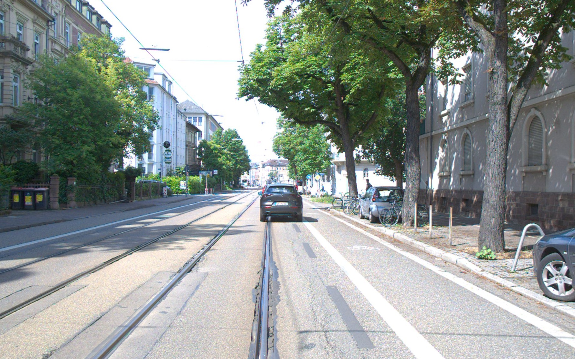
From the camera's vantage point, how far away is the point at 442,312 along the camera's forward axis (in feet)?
21.5

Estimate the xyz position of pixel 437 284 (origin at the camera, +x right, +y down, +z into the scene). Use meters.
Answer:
(2.46, 1.64, 8.54)

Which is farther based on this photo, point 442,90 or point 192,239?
point 442,90

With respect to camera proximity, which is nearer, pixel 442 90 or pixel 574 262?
pixel 574 262

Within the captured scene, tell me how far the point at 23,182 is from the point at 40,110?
14.8ft

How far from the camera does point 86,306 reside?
6534mm

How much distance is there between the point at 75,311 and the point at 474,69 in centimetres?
2125

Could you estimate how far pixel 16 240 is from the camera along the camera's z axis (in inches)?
556

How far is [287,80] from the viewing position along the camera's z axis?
2758 cm

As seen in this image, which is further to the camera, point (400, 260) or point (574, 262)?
point (400, 260)

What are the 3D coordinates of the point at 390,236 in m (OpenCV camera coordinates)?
(3.28, 1.73, 16.63)

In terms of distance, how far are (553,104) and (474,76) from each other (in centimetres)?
714

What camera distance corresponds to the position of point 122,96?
33042 mm

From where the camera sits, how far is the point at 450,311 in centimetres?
666

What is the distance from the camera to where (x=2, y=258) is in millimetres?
10626

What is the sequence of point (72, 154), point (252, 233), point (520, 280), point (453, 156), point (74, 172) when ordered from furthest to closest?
point (74, 172) > point (72, 154) > point (453, 156) > point (252, 233) > point (520, 280)

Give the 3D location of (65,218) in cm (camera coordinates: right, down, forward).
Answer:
(-999, 167, 2350)

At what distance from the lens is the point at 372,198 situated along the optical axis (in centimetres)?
2199

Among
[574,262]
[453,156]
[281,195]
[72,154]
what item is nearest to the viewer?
[574,262]

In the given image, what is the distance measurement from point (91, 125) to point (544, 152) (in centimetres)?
2589

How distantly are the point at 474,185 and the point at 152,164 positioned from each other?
60666mm

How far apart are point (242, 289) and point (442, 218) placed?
1747cm

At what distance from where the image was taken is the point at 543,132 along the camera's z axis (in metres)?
17.2
